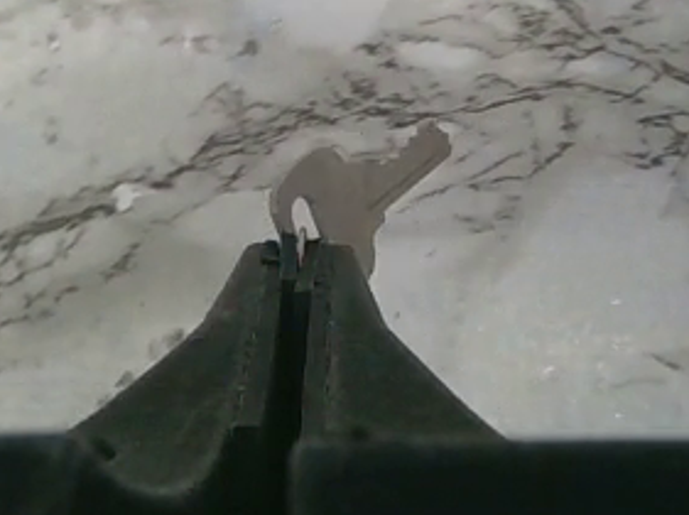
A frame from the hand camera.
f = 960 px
<question>Could you tell me how far apart the spot at (317, 268) and the spot at (165, 464) really are?</question>
<answer>5.9 cm.</answer>
<question>Tell me the distance from the camera to the spot at (496, 347).</question>
<answer>23.1 cm.</answer>
<question>Work out how far the spot at (658, 305) is from the camera's viewpoint.</question>
<answer>22.8 cm.</answer>
<question>Give me the depth of the spot at (165, 464).</question>
<answer>7.2 cm.</answer>
<question>Determine whether the spot at (317, 268) is positioned at a distance of less than 20 cm from the camera. Return a boolean.</question>
<answer>True</answer>
